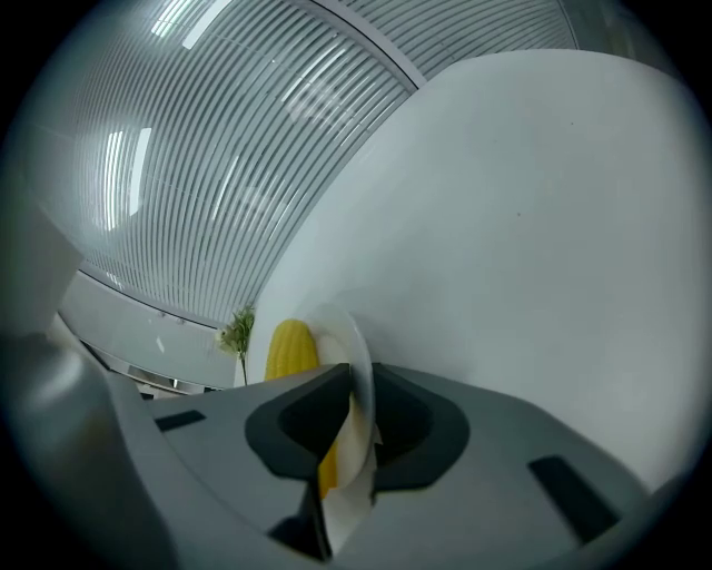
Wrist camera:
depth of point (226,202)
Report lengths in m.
0.338 metres.

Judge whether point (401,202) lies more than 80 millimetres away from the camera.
Yes.

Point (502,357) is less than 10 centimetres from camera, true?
Yes.

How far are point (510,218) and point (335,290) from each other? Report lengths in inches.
5.9 inches.

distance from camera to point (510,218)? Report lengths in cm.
6.6 centimetres.

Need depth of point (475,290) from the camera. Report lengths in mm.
72 millimetres.

